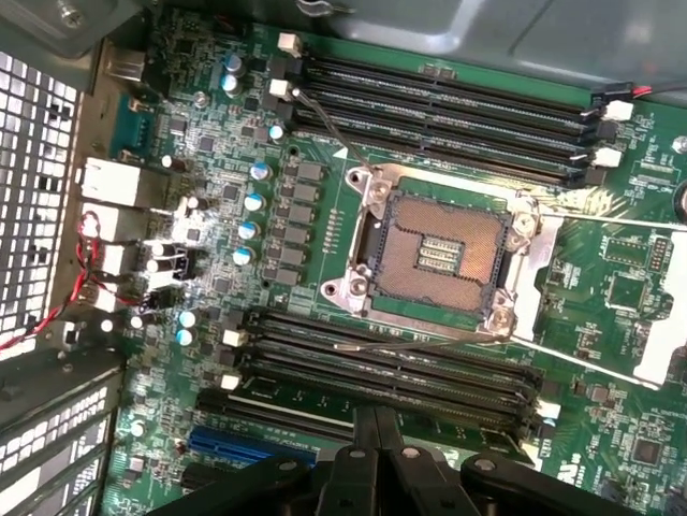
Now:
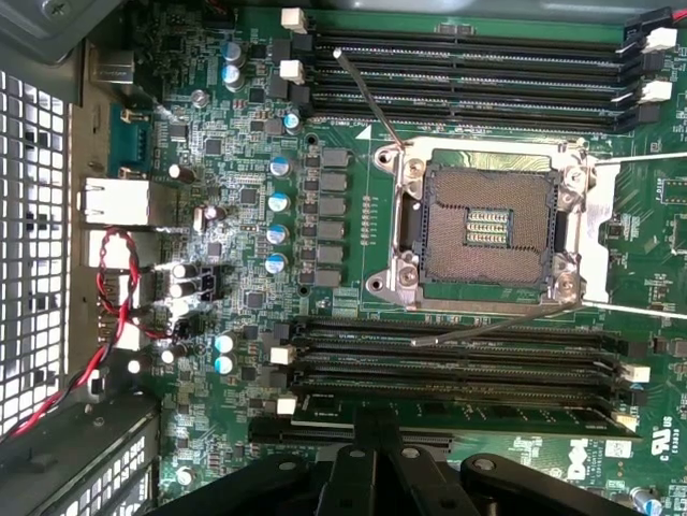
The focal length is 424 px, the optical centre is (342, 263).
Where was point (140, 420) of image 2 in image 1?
[104, 373]
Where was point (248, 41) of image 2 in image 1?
[251, 54]
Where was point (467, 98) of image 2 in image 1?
[438, 135]
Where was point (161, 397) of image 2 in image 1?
[128, 356]
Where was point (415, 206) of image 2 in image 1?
[376, 225]
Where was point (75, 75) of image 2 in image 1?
[91, 68]
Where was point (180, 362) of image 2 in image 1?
[149, 329]
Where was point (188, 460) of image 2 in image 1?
[143, 415]
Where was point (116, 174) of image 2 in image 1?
[117, 156]
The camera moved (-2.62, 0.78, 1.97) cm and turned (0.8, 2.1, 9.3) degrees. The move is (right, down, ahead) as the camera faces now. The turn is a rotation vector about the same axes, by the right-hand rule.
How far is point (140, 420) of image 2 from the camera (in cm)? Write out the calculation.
Match in image 1: (104, 373)
Lens distortion: small
Without the rotation = (104, 373) rotated by (-0.8, -2.1, -9.3) degrees = (104, 421)
Disparity in x = 104 - 140 = -36 px
Pixels from centre = 104 - 342 = -238 px
Depth = (focal length * move right - pixels from centre * move ahead) / disparity = (424 * (-2.62) - (-238) * 1.97) / (-36) = (-1110.88 - (-468.86)) / (-36) = -642.02 / (-36) = 17.8 cm
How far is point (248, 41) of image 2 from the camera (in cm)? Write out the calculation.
Match in image 1: (251, 54)
Lens distortion: small
Without the rotation = (251, 54) rotated by (-0.8, -2.1, -9.3) degrees = (203, 78)
Disparity in x = 203 - 248 = -45 px
Pixels from centre = 203 - 342 = -139 px
Depth = (focal length * move right - pixels from centre * move ahead) / disparity = (424 * (-2.62) - (-139) * 1.97) / (-45) = (-1110.88 - (-273.83)) / (-45) = -837.05 / (-45) = 18.6 cm
